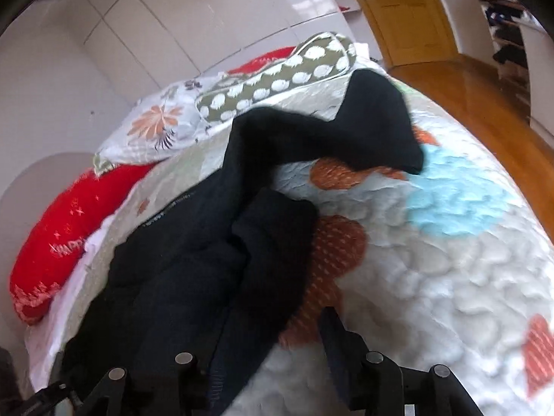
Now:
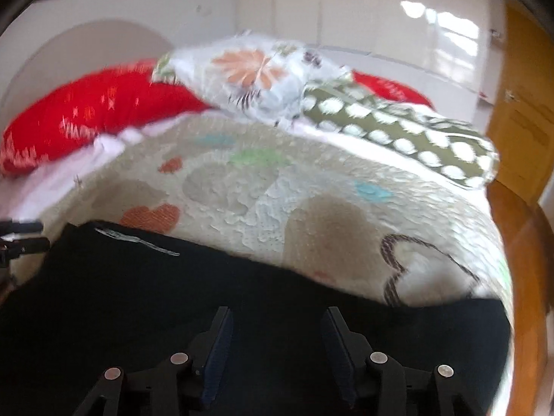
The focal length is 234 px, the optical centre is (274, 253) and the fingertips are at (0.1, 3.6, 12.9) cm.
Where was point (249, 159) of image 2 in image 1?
[186, 164]
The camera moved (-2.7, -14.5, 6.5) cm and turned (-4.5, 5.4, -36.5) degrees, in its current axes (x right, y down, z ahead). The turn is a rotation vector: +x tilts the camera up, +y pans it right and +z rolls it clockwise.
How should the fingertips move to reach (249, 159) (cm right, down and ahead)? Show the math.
In image 1: (186, 164)
Lens distortion: too large to triangulate
Depth ≈ 31.4 cm
Right of the camera ≈ -3.5 cm
Down from the camera ≈ -13.4 cm
Offset = (right, down, depth) - fingertips = (-3.5, -13.4, 31.4) - (0.1, 3.6, 12.9) = (-3.6, -17.0, 18.5) cm
Between the fingers? no
